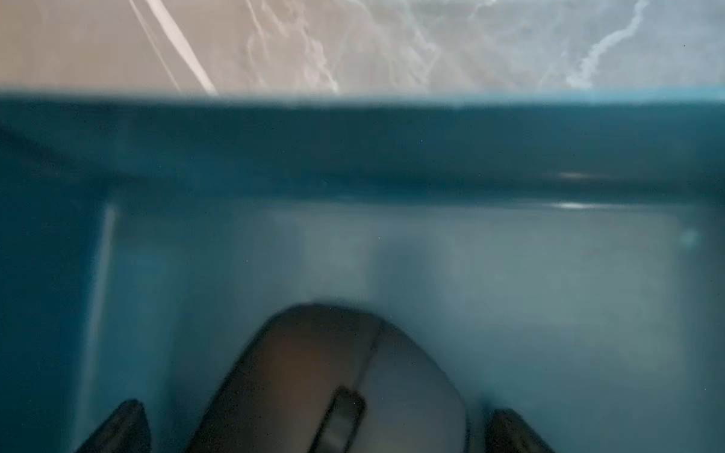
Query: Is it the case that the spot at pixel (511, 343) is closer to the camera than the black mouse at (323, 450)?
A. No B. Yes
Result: A. No
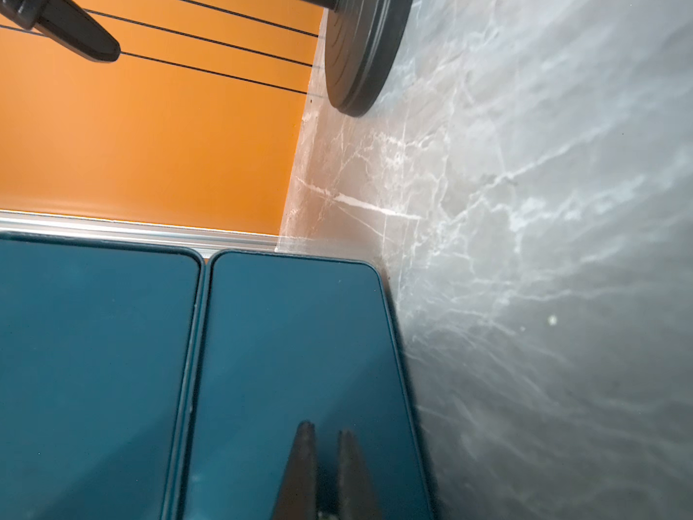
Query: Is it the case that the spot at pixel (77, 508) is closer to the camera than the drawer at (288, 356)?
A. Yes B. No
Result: A. Yes
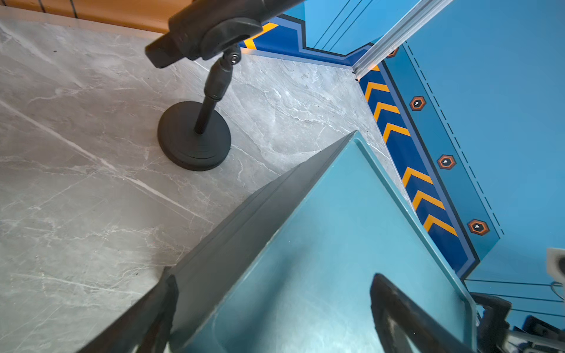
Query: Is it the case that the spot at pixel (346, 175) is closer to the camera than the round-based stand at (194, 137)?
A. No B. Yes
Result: B. Yes
